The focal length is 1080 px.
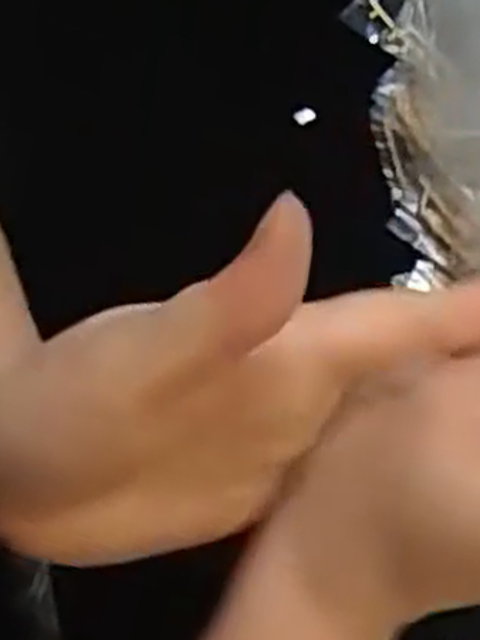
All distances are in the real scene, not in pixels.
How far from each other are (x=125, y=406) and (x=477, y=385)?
89 millimetres

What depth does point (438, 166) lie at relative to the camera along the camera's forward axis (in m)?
0.458

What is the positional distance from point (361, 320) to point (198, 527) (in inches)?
3.07

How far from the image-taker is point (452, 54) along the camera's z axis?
1.543 feet

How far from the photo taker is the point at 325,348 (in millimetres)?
262

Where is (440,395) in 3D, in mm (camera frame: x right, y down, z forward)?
(50, 18, 270)

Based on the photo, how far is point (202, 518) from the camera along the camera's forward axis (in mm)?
299

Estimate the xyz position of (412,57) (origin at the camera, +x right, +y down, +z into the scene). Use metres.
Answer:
(0.078, -0.119, 0.482)

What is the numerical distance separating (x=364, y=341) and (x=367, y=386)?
0.017 metres

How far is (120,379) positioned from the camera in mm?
240

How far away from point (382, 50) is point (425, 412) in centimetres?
26.4

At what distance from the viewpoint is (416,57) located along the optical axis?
48.0 cm

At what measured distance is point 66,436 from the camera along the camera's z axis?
245 mm

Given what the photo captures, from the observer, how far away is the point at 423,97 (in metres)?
0.470

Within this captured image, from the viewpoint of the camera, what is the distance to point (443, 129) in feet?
1.508

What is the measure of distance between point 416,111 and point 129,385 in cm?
27.5

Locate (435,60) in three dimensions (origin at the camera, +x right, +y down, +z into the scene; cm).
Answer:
(8.7, -11.5, 47.3)
